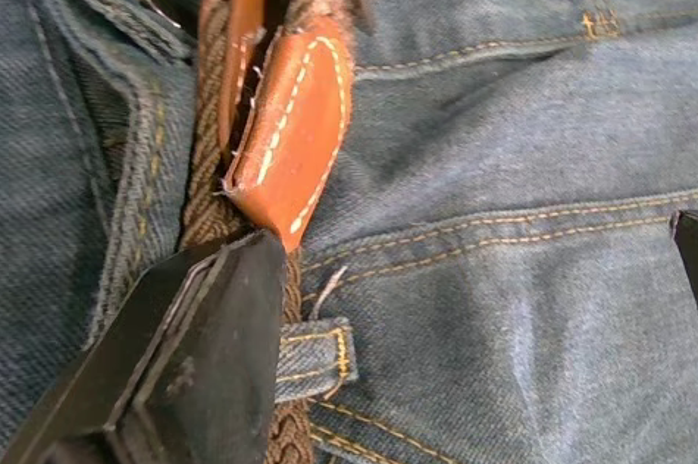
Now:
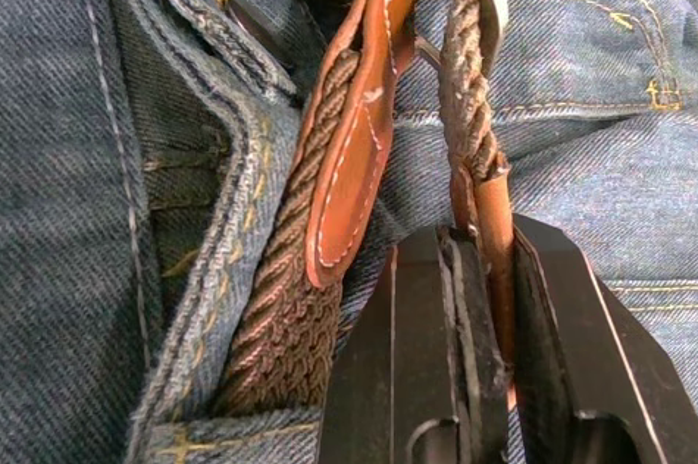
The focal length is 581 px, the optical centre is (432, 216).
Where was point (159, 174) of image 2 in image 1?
[116, 148]
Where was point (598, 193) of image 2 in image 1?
[544, 122]
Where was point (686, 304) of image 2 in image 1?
[646, 219]
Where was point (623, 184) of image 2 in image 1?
[567, 111]
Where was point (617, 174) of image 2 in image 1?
[559, 101]
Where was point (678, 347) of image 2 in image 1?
[642, 259]
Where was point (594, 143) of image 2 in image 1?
[529, 75]
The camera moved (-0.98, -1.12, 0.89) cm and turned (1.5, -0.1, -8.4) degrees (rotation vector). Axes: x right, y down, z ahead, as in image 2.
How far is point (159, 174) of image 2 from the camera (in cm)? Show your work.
Match in image 1: (116, 148)
Lens distortion: small
Without the rotation = (116, 148) rotated by (-1.5, 0.1, 8.4) degrees = (131, 118)
Disparity in y = 118 - 174 = -56 px
Pixels from centre = 118 - 216 = -98 px
Depth = (focal length * move down - pixels from centre * move ahead) / disparity = (581 * (-1.12) - (-98) * 0.89) / (-56) = (-650.72 - (-87.22)) / (-56) = -563.5 / (-56) = 10.1 cm
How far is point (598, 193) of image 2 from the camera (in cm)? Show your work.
Match in image 1: (544, 122)
Lens distortion: small
Without the rotation = (544, 122) rotated by (-1.5, 0.1, 8.4) degrees = (556, 155)
Disparity in x = 556 - 598 = -42 px
Pixels from centre = 556 - 432 = 124 px
Depth = (focal length * move right - pixels from centre * move ahead) / disparity = (581 * (-0.98) - 124 * 0.89) / (-42) = (-569.38 - 110.36) / (-42) = -679.74 / (-42) = 16.2 cm
